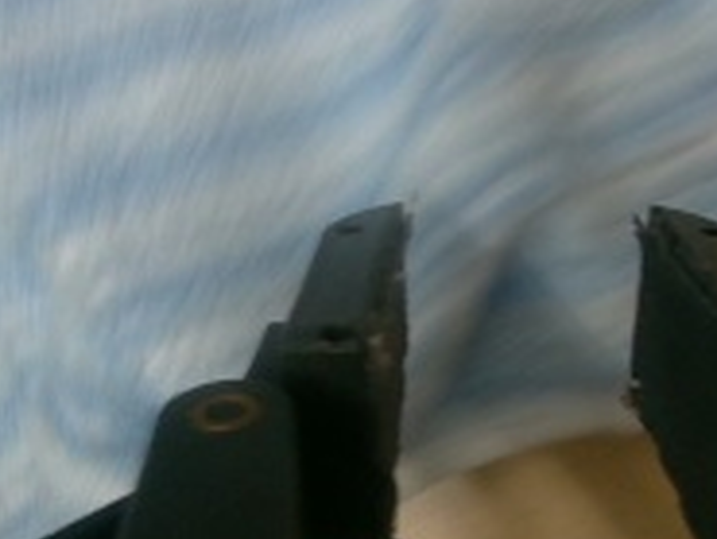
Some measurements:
The scene depth at the point at x=687, y=98 is 14.4 centimetres.
From the point at x=428, y=110 to the point at x=87, y=153 it is 6.7 centimetres.
The distance from the camera to the point at x=428, y=110 is 14.7 centimetres.
From the camera's viewpoint, the closer of the point at x=230, y=478 and the point at x=87, y=354 is the point at x=230, y=478.
Along the camera's viewing axis, the point at x=292, y=106 is 16.1 centimetres out.
Given the point at x=87, y=153 and the point at x=660, y=164, the farther one from the lens is the point at x=87, y=153.
